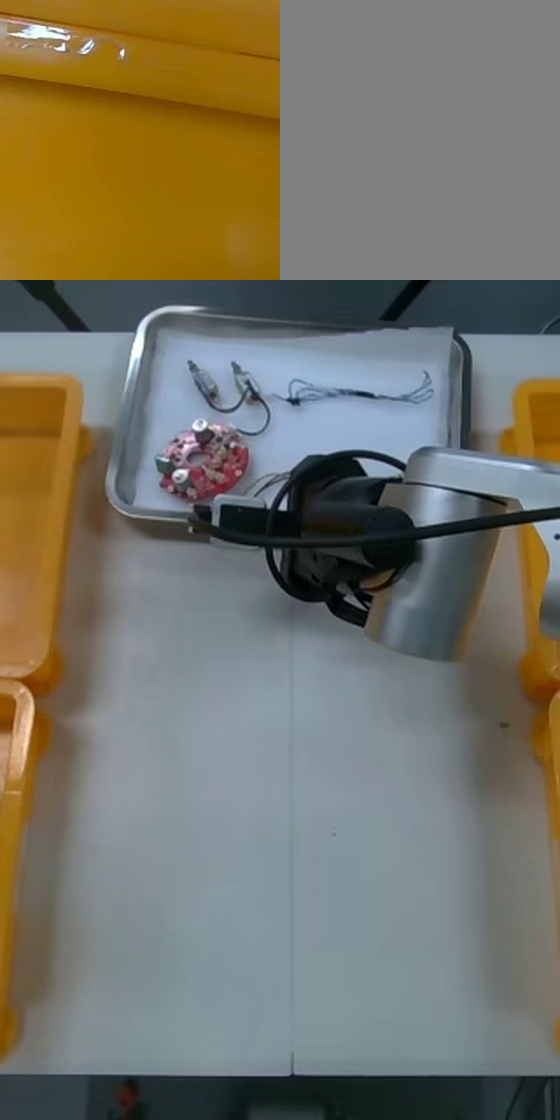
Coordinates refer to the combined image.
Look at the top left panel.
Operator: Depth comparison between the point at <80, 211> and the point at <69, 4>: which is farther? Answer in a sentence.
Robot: Of the point at <80, 211> and the point at <69, 4>, the camera is farther from the point at <80, 211>.
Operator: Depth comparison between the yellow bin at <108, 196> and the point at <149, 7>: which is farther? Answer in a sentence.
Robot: Of the yellow bin at <108, 196> and the point at <149, 7>, the camera is farther from the yellow bin at <108, 196>.
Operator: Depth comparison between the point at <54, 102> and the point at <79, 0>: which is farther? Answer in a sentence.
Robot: Of the point at <54, 102> and the point at <79, 0>, the camera is farther from the point at <54, 102>.
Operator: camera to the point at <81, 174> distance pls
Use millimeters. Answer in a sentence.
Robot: The depth of the point at <81, 174> is 219 mm.
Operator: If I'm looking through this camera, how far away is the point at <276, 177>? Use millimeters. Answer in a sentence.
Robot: From the lens, the point at <276, 177> is about 227 mm away.
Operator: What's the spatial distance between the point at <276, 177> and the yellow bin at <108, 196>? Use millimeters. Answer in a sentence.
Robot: The segment joining the point at <276, 177> and the yellow bin at <108, 196> has a length of 69 mm.
